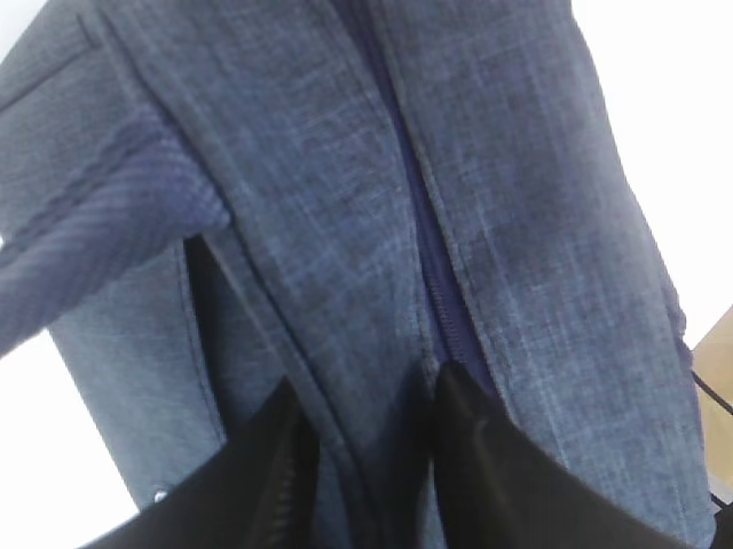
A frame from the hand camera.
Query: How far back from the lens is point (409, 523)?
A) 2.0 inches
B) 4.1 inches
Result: B
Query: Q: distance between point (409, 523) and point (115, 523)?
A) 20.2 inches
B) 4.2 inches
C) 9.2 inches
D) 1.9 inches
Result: C
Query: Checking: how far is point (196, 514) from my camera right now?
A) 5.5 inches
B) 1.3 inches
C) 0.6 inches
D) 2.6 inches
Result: D
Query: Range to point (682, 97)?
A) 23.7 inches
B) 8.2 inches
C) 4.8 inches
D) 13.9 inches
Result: D
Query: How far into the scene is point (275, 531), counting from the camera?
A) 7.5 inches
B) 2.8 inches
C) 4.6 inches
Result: B
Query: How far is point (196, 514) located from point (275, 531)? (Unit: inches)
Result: 0.4 inches
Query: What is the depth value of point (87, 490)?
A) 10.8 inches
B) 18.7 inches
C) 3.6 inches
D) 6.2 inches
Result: A
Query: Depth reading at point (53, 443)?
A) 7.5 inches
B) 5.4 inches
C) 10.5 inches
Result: C
